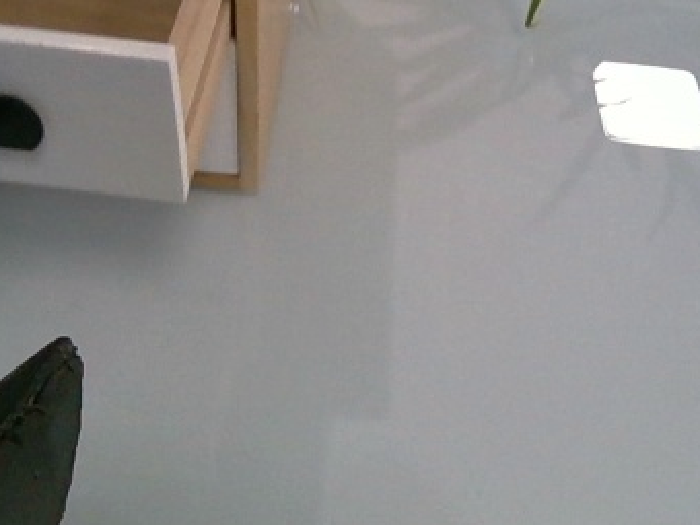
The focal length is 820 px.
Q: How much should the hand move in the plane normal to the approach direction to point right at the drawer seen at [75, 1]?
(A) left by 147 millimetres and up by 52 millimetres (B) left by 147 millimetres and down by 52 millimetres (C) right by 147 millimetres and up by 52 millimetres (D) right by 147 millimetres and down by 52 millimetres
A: B
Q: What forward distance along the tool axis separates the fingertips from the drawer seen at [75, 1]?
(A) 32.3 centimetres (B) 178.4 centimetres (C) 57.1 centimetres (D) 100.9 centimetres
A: A
